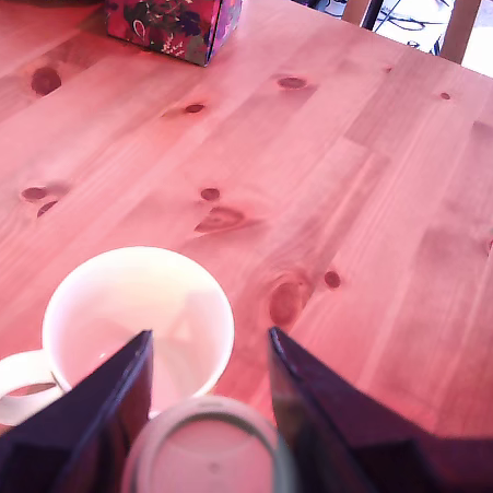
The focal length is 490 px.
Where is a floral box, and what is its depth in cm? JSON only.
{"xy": [178, 12], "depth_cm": 45.6}
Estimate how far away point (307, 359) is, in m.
0.11
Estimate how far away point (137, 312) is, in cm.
26.5
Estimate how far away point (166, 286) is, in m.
0.25
